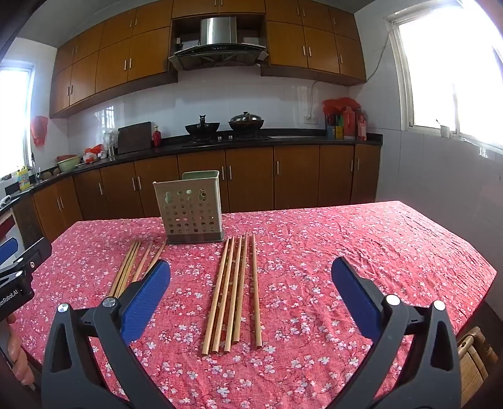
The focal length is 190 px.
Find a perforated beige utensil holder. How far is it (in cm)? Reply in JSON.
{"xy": [189, 202], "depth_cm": 36.9}
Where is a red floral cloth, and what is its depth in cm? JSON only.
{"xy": [315, 347], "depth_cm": 17.5}
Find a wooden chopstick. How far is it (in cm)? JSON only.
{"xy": [238, 254], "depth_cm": 35.4}
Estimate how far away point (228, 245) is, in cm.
39.8
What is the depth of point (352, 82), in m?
1.676
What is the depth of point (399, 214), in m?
0.493
